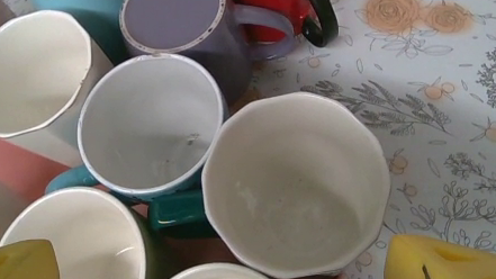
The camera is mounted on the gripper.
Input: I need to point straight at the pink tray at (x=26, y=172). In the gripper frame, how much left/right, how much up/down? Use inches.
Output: 6.0 inches to the left / 5.4 inches down
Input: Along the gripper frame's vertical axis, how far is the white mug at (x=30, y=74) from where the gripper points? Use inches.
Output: 1.7 inches down
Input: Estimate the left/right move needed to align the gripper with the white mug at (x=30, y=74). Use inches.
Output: 4.9 inches to the left
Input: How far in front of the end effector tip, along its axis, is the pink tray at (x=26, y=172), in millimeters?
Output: Roughly 223 millimeters
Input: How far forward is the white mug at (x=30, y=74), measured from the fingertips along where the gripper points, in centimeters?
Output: Roughly 20.5 centimeters
